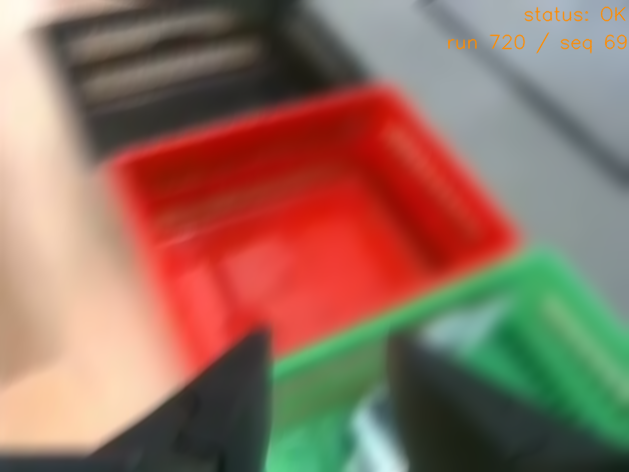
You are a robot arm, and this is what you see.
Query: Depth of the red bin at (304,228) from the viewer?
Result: 27.6 centimeters
